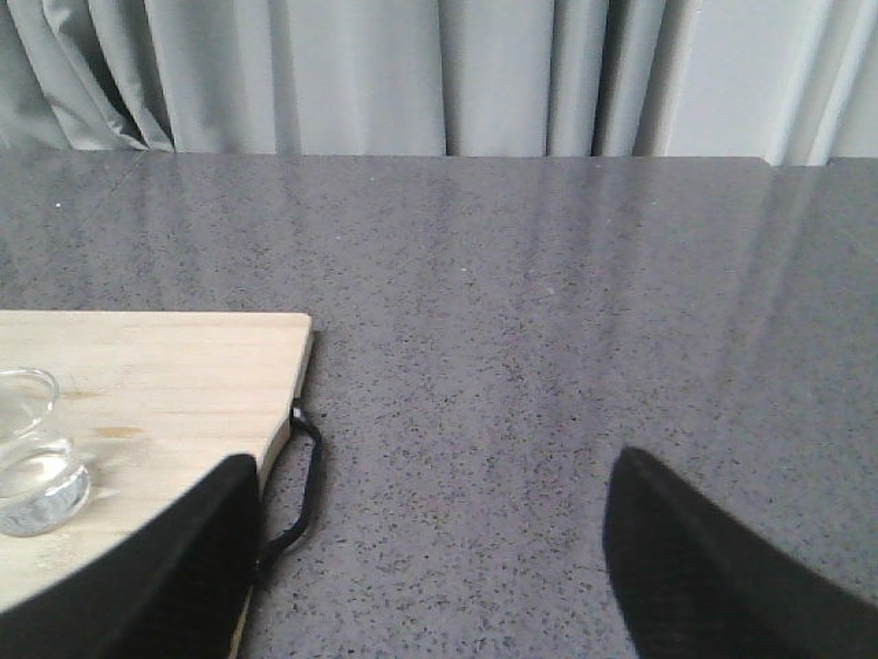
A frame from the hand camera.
The separation between the fingertips and the black strap seen at (316, 475) measures 24.5 cm.
